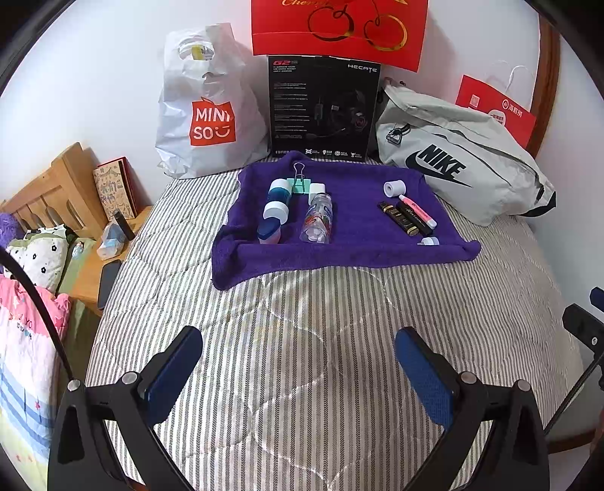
Q1. Give me the range from the camera to the green binder clip seen at (300, 181).
[A] 14.9 inches
[B] 46.1 inches
[C] 26.2 inches
A1. A

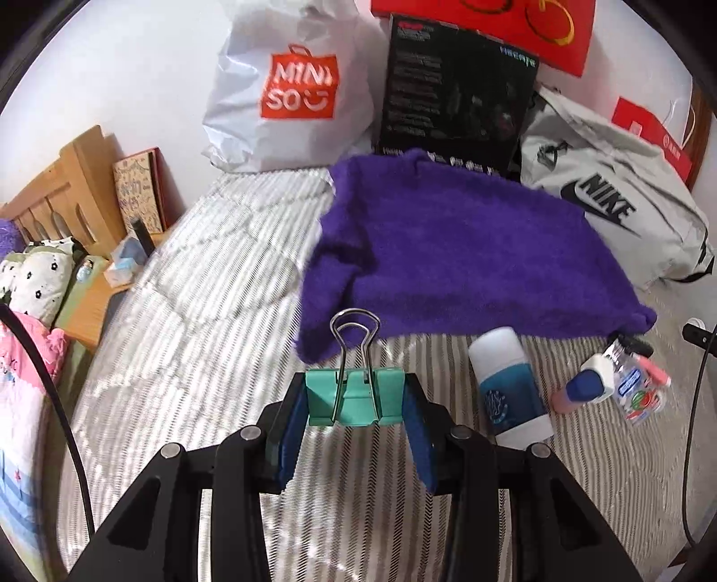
Q2. Give me the range from the camera to the point at (460, 119).
[A] 5.5 inches
[B] 11.7 inches
A2. B

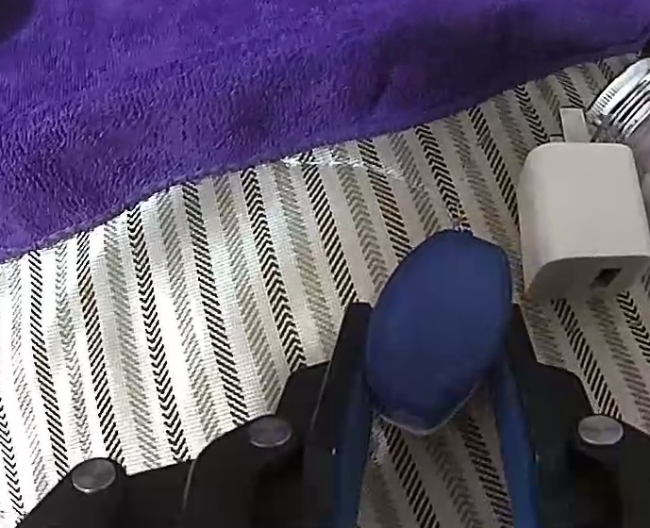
Q3. Give me the range from the camera to the white charger seen at (586, 223).
[A] 4.4 inches
[B] 17.6 inches
[C] 2.2 inches
[D] 8.8 inches
A3. A

